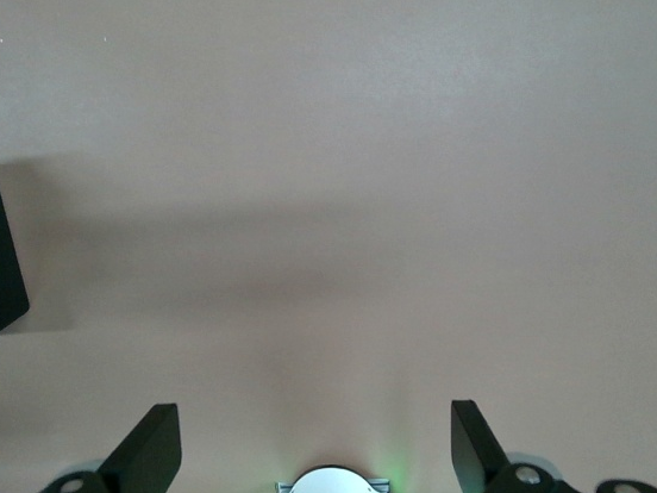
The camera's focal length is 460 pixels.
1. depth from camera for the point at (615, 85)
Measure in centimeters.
57.3 cm.
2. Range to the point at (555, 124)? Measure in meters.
0.592 m.
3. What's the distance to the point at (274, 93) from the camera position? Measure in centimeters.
61.2 cm.
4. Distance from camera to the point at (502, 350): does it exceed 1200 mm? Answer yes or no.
No.
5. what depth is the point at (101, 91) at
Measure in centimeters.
62.9 cm.
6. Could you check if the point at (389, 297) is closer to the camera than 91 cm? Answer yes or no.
Yes.
